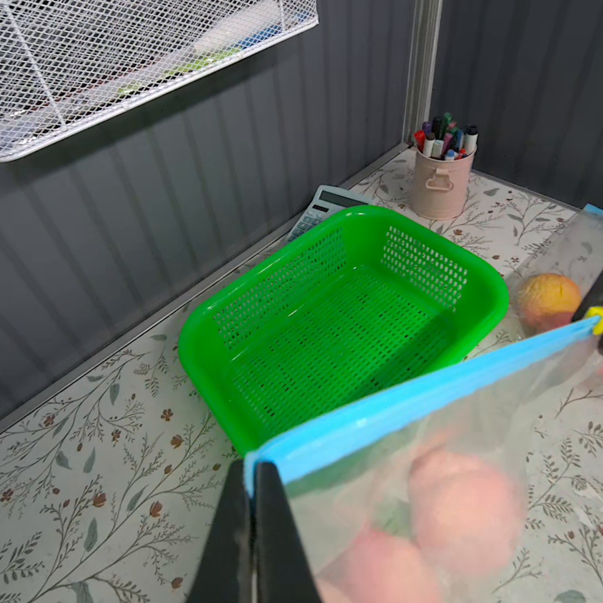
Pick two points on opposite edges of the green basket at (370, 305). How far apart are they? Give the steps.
Real size ≈ 37.4 cm
Edge pixels: (210, 407), (460, 247)
Apparent size = √((460 − 210)² + (407 − 247)²) = 297 px
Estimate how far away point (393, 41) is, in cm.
77.0
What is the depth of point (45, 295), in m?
0.543
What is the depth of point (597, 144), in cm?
65.9
